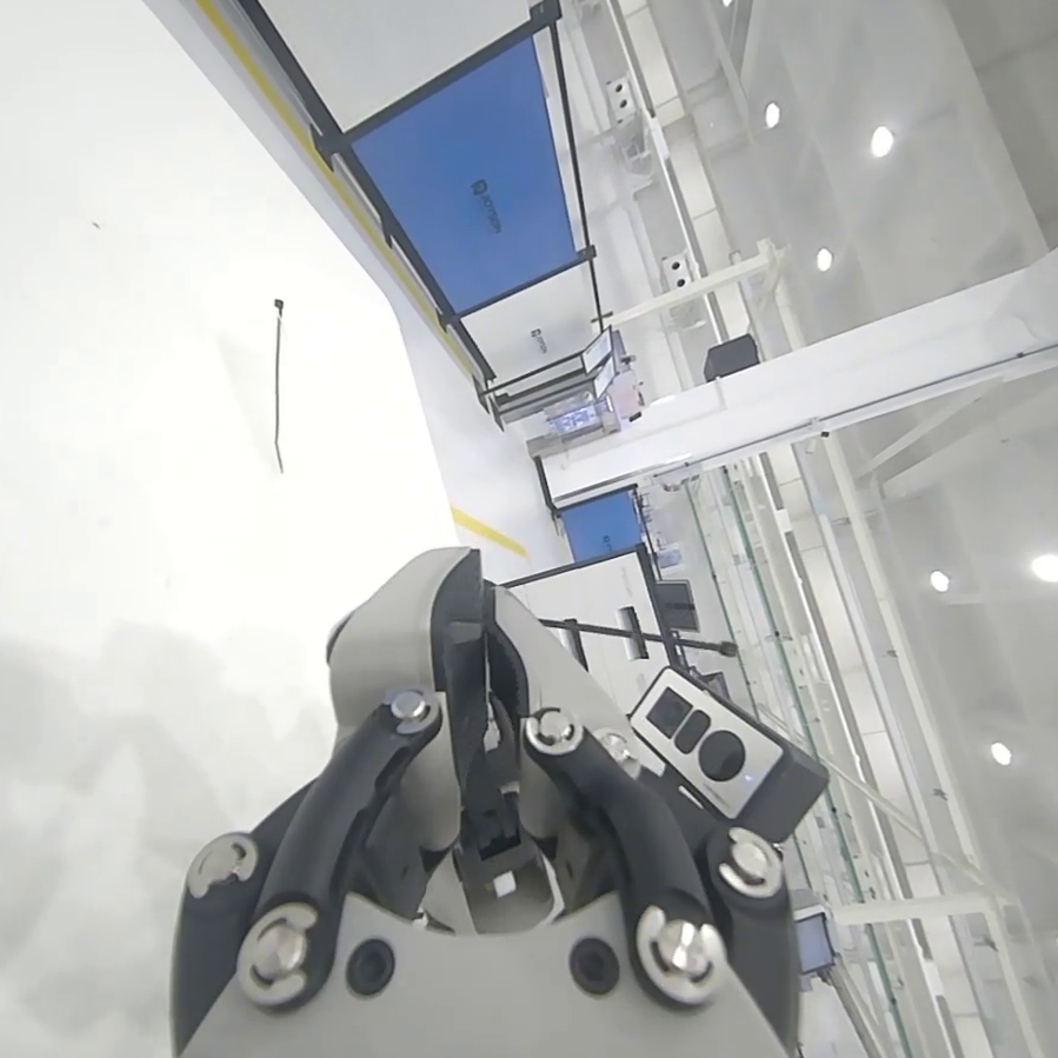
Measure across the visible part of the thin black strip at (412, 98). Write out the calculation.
Actual span ≈ 91.6 cm
Opposite edges: (326, 155), (559, 2)
Span in the image = sqrt((559 - 326)^2 + (155 - 2)^2) = 279 px
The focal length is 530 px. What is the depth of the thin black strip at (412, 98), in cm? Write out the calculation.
Distance = focal length * actual span / span in the image = 530 * 91.6 / 279 = 174.0 cm
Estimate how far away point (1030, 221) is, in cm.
260.0
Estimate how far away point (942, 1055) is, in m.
3.929
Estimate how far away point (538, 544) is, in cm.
383.1
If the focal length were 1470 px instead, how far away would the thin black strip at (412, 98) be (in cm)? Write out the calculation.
Distance = focal length * actual span / span in the image = 1470 * 91.6 / 279 = 482.6 cm
